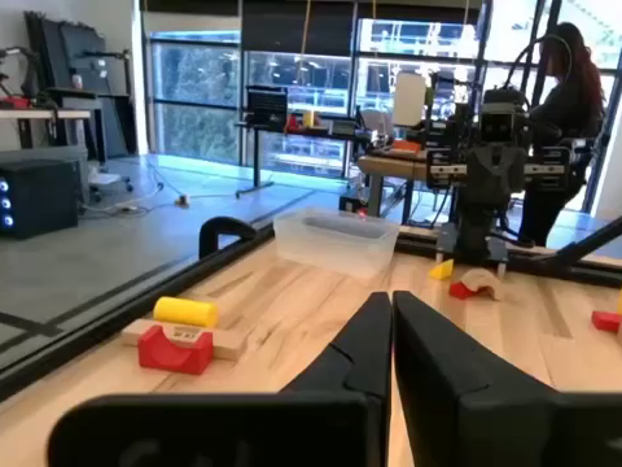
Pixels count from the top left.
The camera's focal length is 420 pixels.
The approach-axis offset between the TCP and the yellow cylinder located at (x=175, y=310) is 30.5 cm.
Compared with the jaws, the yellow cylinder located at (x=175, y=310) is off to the left.
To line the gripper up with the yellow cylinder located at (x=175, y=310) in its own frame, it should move 20.3 cm to the left and 17.5 cm down.
